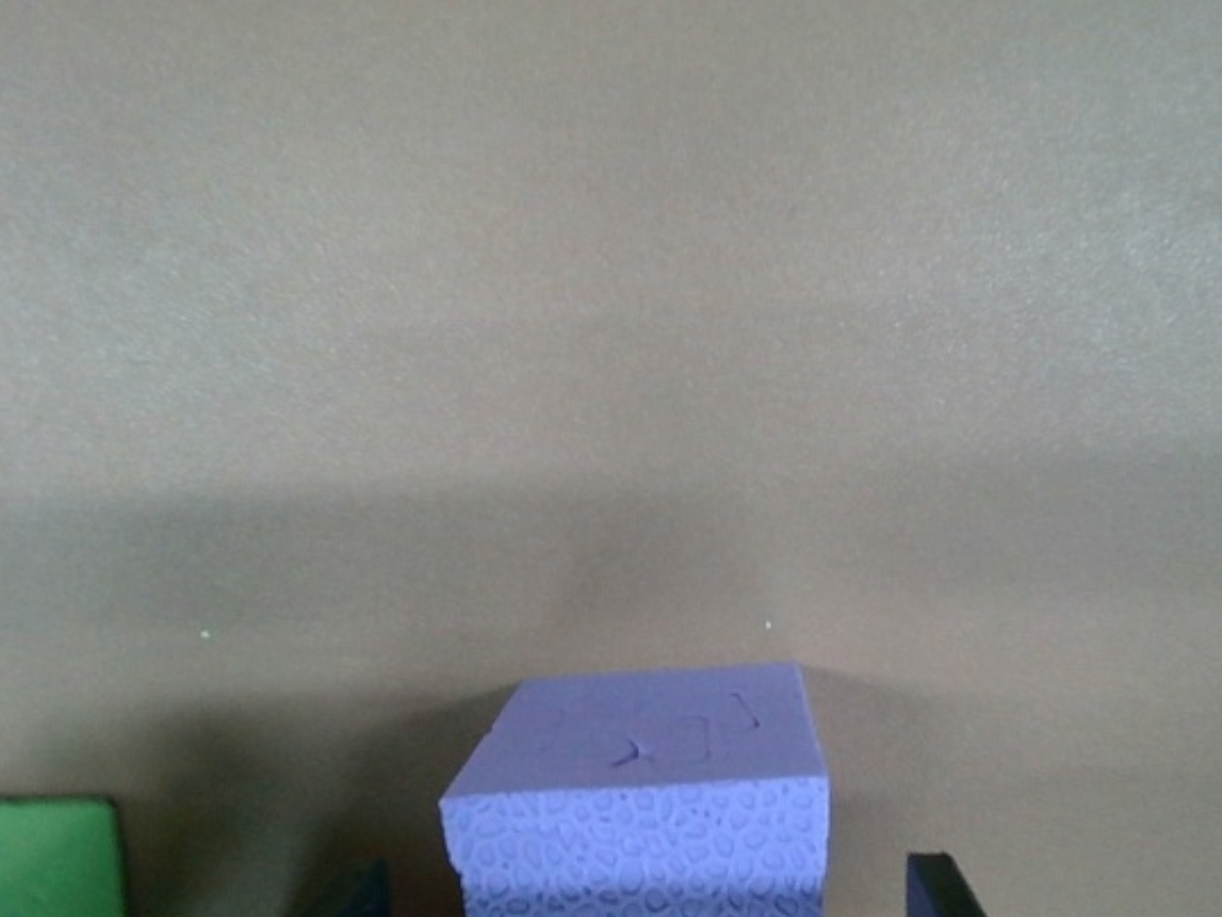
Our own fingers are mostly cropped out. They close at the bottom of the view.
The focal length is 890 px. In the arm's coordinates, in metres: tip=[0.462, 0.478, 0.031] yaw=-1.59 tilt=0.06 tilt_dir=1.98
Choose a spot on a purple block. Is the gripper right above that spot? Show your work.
Purple block: pixel (648, 902)
Spot straight below the gripper: (649, 872)
Gap right in the picture ≈ 0.004 m
Gap up in the picture ≈ 0.013 m (as if seen from straight overhead; perspective puts the point's pixel below the landing spot)
Picture right, in the arm's axes = (cos(yaw), sin(yaw)) = (cos(-1.59), sin(-1.59)) = (-0.019, -1.000)
Picture up, in the arm's axes = (-sin(yaw), cos(yaw)) = (1.000, -0.019)
Move = gap right · picture right + gap up · picture up = 0.004 · (-0.019, -1.000) + 0.013 · (1.000, -0.019) = (0.013, -0.004) m
Target = tip + move = (0.462, 0.478) + (0.013, -0.004) = (0.475, 0.474) m
Length of the move = √(0.013² + (-0.004)²) = 0.014 m
Lined up (within 0.02 m)? 0.014 < 0.02, so yes
